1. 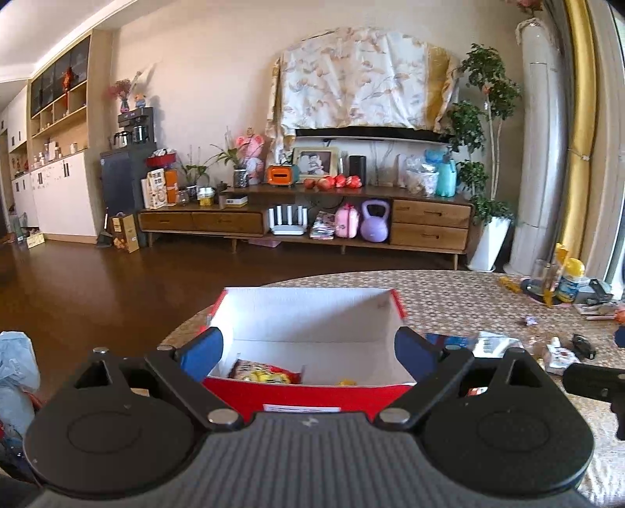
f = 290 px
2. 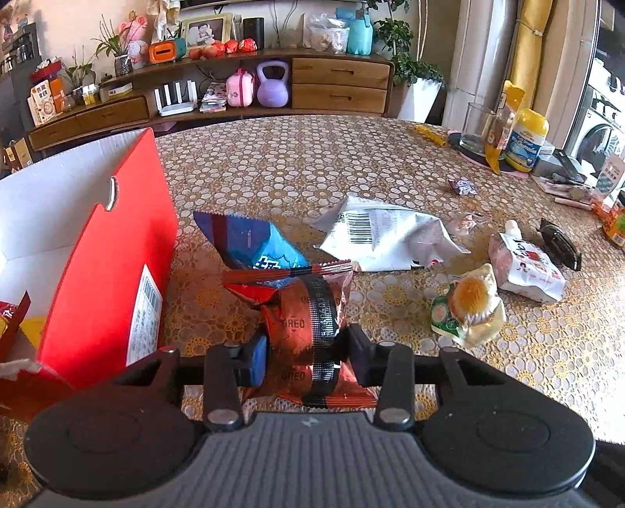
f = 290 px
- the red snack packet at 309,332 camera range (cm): 13
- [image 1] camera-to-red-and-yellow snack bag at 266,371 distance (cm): 37
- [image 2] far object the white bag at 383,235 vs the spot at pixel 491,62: spot at pixel 491,62
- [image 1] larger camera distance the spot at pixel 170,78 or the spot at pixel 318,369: spot at pixel 170,78
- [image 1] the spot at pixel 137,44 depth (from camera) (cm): 188
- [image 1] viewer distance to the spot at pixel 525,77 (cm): 120
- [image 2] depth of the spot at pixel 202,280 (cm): 23
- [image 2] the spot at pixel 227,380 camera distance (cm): 8
